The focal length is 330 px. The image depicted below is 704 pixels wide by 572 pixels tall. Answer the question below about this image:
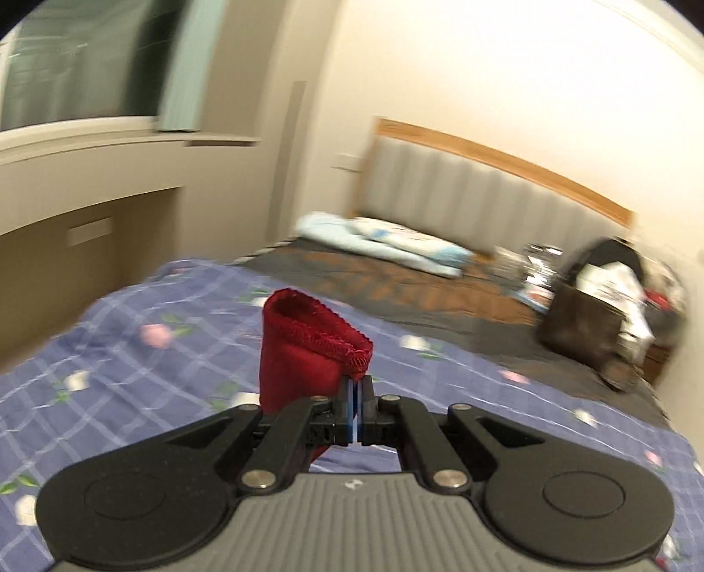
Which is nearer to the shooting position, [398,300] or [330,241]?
[398,300]

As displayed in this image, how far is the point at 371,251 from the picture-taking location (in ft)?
3.836

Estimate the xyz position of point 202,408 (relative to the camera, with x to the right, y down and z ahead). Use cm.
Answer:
(-21.1, 14.2, 40.0)

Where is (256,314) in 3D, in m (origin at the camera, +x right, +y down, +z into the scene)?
(-0.187, 0.017, 0.599)

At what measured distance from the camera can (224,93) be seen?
1338 millimetres

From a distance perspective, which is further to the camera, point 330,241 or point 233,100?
point 233,100

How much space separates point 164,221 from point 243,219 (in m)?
0.482

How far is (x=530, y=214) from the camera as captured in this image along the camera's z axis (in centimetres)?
137.5

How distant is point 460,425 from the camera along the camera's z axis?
0.274ft

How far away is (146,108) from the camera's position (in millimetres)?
1353

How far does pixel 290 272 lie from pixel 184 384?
0.549m

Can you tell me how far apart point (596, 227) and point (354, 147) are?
1.421 metres

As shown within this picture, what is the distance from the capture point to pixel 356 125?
1.712 metres

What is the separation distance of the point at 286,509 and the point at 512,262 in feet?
4.894

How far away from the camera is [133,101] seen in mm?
1258

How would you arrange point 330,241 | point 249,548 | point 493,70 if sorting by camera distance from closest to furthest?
1. point 249,548
2. point 330,241
3. point 493,70

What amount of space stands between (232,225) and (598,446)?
5.336 ft

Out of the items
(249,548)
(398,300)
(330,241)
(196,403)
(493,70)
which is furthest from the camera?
(493,70)

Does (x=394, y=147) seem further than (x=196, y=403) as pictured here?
Yes

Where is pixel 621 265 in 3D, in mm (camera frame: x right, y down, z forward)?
(1148, -174, 1048)

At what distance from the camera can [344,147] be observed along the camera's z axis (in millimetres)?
1795

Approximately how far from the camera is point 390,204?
1.585 m

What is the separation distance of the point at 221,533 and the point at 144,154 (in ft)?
3.907
